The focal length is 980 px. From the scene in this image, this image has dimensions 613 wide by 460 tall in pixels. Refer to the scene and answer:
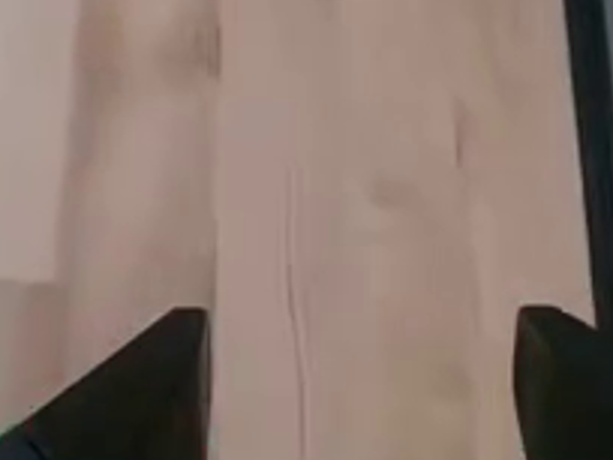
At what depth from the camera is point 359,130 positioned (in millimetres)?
354

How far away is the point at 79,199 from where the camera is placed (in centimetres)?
30.6

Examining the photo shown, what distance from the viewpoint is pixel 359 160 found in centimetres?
35.1

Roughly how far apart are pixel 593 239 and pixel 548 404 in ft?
0.979

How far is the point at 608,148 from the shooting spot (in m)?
0.398

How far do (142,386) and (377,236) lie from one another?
0.265 m

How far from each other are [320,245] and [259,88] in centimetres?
5.9

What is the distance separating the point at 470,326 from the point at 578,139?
0.098 metres

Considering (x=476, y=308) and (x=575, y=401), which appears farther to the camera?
(x=476, y=308)

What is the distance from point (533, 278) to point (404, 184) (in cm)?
6.1

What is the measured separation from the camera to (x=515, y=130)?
15.04 inches

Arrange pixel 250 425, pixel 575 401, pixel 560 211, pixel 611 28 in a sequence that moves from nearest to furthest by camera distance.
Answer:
1. pixel 575 401
2. pixel 250 425
3. pixel 560 211
4. pixel 611 28

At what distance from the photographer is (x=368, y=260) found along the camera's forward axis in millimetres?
341

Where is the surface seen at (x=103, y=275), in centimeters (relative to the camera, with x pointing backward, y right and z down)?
(-30.3, -6.3, 1.4)

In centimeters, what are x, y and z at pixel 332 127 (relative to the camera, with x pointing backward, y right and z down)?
(-34.9, 0.9, -3.7)

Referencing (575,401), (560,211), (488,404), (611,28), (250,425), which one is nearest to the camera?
(575,401)

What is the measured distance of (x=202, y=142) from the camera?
0.328m

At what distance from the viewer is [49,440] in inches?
2.85

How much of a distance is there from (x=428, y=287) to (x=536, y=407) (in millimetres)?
248

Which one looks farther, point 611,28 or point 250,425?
point 611,28

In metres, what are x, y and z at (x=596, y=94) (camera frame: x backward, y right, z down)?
(-0.404, 0.120, -0.056)

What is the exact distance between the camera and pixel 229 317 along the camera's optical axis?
316 mm

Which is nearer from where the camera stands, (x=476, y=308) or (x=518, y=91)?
(x=476, y=308)
